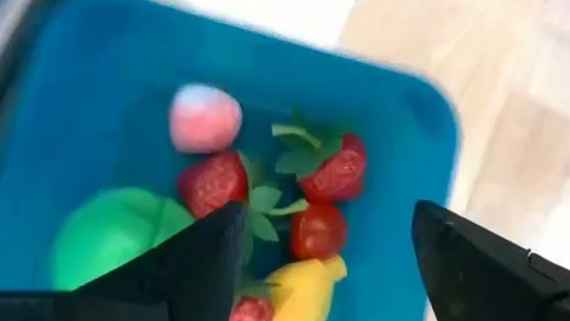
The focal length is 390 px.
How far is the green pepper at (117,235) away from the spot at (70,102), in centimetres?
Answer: 4.6 cm.
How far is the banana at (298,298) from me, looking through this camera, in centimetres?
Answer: 14.1 cm.
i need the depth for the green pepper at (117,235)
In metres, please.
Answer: 0.126 m.
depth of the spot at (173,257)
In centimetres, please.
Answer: 7.2 cm.
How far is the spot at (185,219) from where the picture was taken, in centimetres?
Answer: 14.1 cm.
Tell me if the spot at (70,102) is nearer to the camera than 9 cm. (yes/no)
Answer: No.
